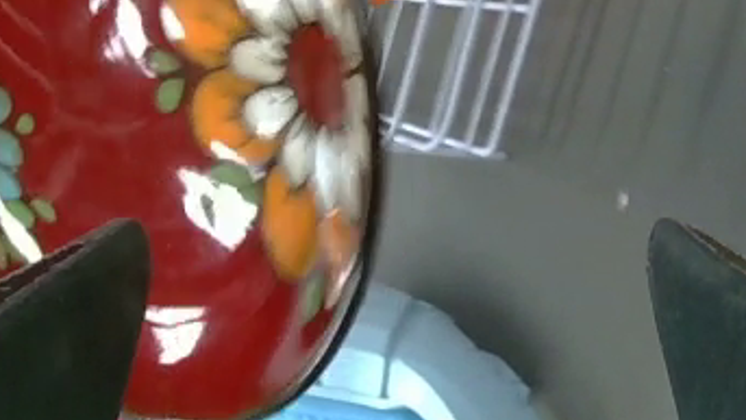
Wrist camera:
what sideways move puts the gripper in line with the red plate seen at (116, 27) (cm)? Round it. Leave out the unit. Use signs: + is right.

-6

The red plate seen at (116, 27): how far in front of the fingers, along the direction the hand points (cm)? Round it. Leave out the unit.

5

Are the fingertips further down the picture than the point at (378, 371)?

no

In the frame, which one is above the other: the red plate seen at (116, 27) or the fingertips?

the red plate seen at (116, 27)

